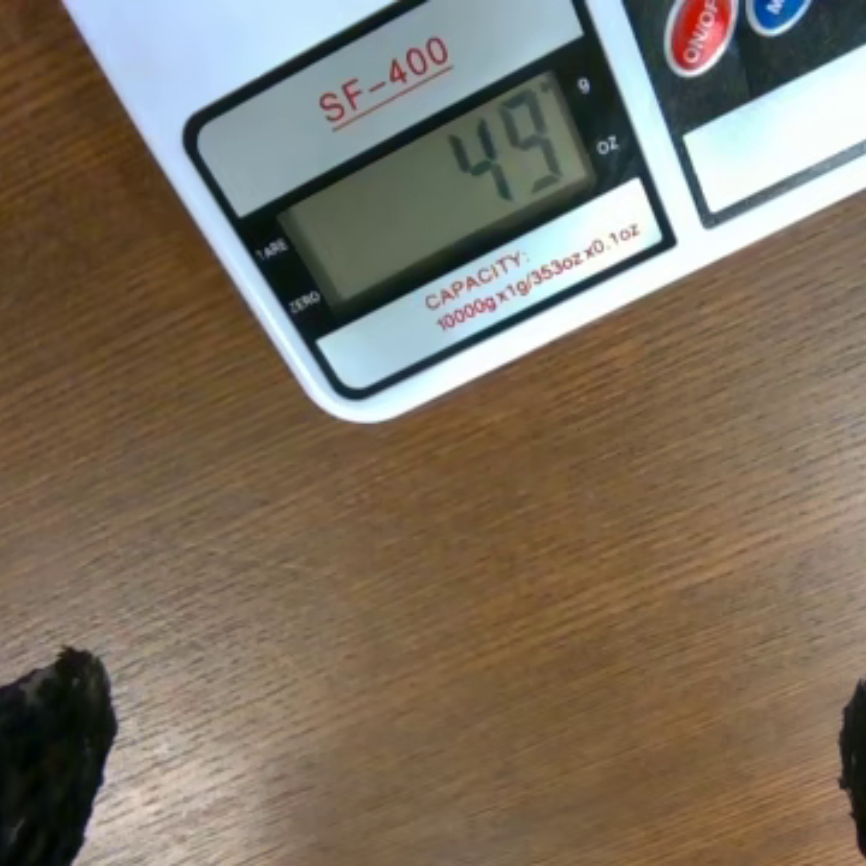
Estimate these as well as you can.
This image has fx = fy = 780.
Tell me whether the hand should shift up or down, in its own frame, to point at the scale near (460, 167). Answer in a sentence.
In the gripper frame, pointing straight at the scale near (460, 167) requires the gripper to move up.
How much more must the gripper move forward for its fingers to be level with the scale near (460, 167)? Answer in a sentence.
Along where the gripper points, the separation between its tips and the scale near (460, 167) is 0.069 m.
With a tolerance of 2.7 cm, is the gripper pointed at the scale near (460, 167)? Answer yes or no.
No
